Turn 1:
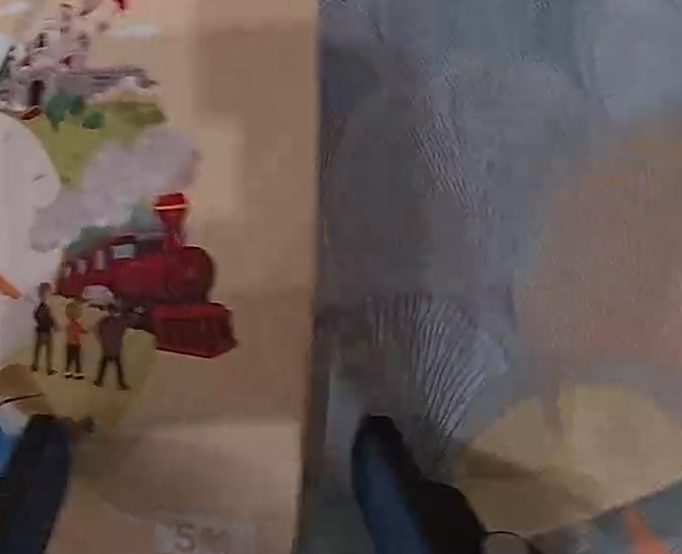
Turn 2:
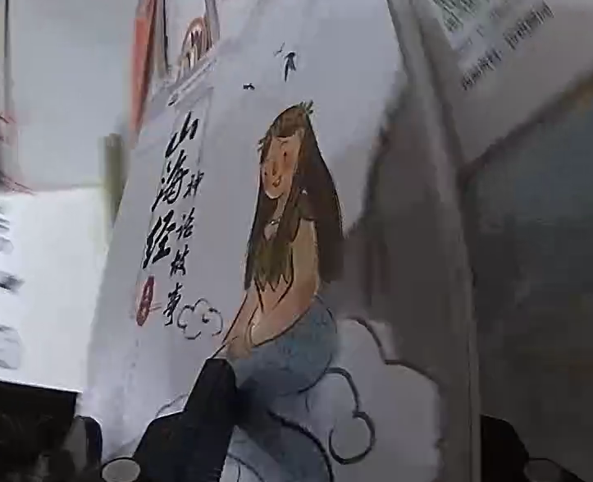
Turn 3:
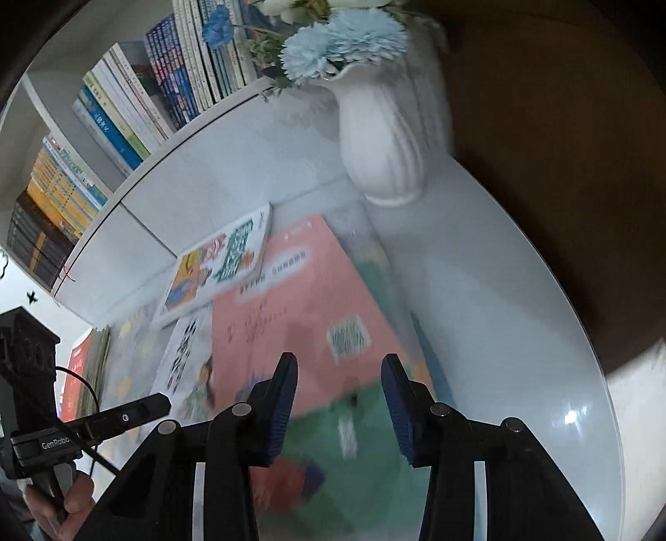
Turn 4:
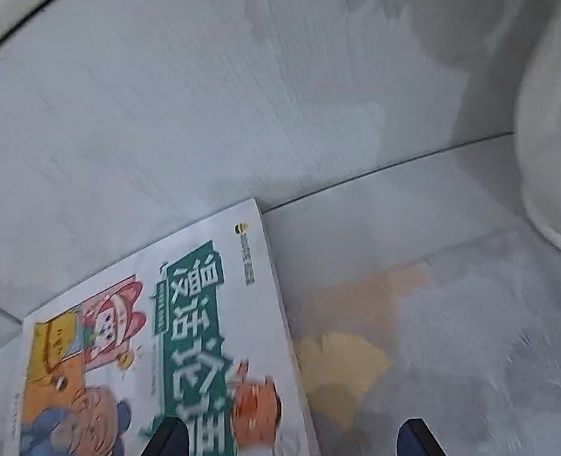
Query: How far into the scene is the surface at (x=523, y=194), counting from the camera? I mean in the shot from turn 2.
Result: 4.3 in
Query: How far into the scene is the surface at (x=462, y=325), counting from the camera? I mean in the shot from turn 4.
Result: 5.4 in
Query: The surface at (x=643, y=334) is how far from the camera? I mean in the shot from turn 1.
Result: 4.3 in
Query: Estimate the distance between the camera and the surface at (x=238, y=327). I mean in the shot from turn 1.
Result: 4.3 in
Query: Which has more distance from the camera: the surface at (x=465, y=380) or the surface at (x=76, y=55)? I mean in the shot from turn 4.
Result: the surface at (x=76, y=55)
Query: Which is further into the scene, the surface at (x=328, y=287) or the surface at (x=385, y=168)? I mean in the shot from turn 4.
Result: the surface at (x=385, y=168)
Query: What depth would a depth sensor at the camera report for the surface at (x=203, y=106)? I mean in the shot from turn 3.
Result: 10.0 in
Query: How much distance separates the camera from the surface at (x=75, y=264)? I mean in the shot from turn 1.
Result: 4.5 in
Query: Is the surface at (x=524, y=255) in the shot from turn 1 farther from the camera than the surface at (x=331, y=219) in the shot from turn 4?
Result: no
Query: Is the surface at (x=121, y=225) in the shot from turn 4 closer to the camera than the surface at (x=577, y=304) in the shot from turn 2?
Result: no
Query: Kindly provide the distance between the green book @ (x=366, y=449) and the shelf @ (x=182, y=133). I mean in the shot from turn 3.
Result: 15.2 in
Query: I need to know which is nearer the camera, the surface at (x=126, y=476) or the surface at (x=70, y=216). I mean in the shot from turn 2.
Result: the surface at (x=126, y=476)
